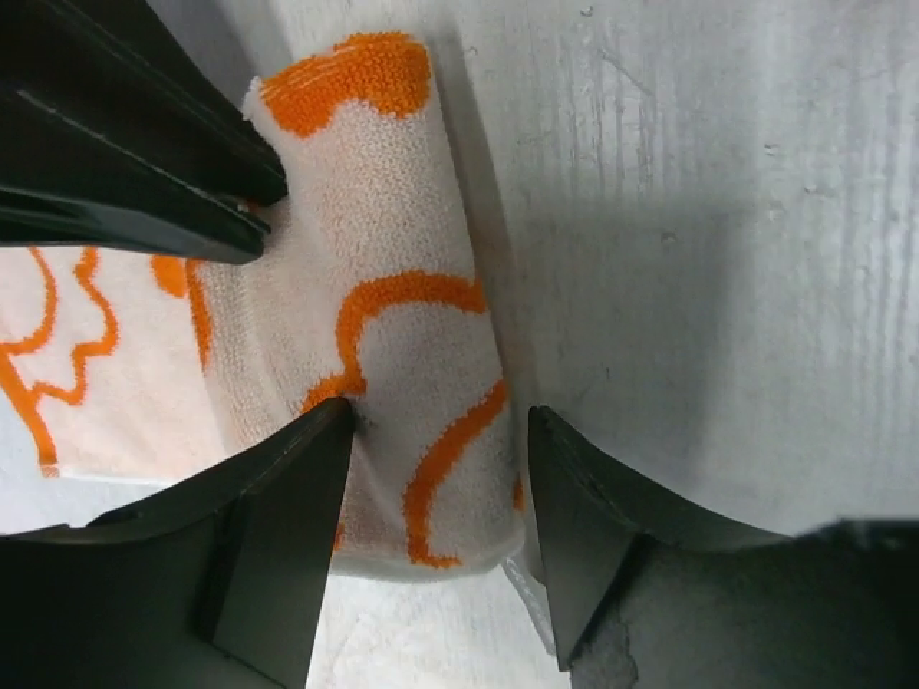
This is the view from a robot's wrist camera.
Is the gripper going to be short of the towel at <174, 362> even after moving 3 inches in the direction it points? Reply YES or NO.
NO

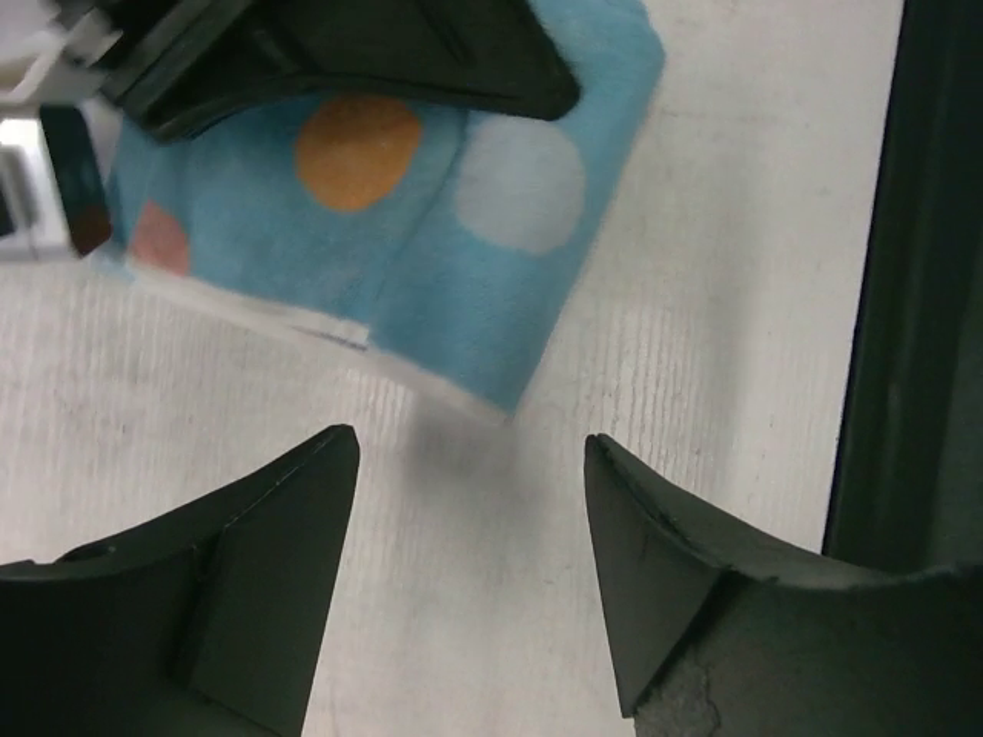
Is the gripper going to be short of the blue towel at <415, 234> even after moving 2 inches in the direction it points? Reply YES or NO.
YES

